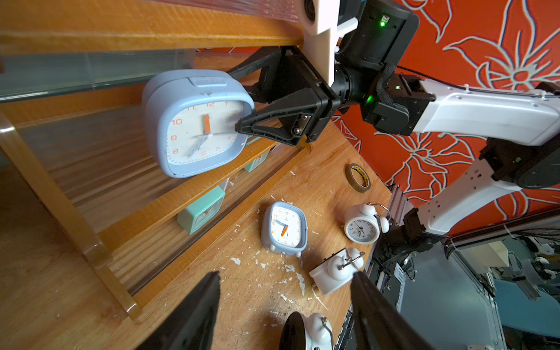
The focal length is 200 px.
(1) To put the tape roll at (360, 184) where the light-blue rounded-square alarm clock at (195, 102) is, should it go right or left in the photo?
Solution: left
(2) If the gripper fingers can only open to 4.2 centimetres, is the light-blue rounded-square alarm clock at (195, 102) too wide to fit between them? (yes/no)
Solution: yes
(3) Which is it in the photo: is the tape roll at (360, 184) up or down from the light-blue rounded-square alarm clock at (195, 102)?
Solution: down
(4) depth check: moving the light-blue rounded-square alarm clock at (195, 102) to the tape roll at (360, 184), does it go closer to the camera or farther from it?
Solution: farther
